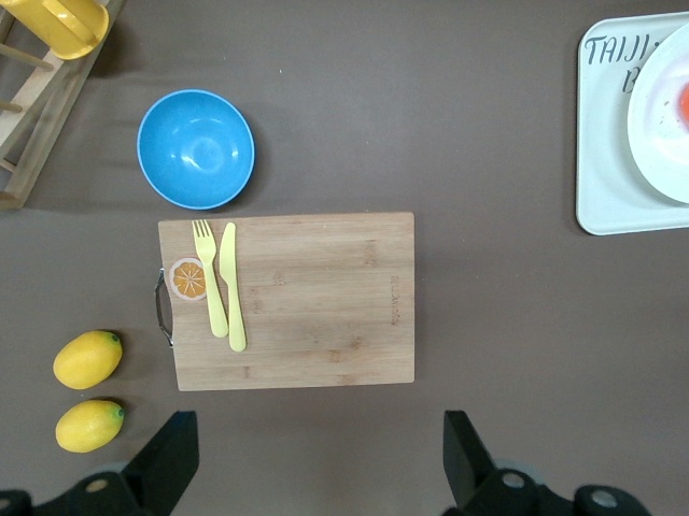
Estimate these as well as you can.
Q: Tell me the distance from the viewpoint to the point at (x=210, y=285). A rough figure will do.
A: Roughly 54 cm.
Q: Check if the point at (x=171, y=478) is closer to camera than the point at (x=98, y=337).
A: yes
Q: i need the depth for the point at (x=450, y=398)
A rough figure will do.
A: Estimated at 60 cm.
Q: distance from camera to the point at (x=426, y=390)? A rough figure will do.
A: The camera is 60 cm from the point at (x=426, y=390).
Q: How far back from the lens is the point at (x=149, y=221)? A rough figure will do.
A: Looks like 55 cm.
